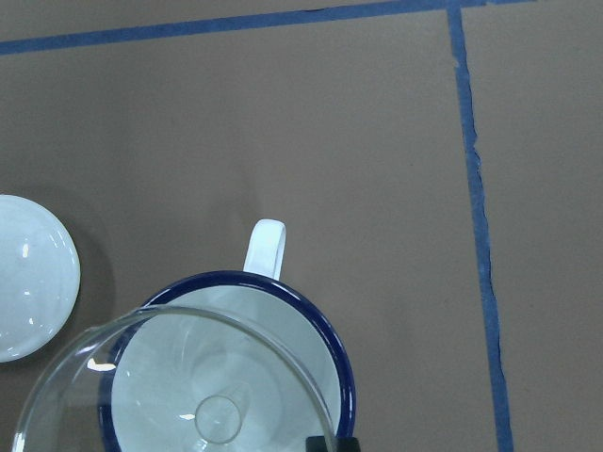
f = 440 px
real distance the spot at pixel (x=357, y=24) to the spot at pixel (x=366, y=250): 6 in
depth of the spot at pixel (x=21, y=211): 11 in
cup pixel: (x=325, y=330)
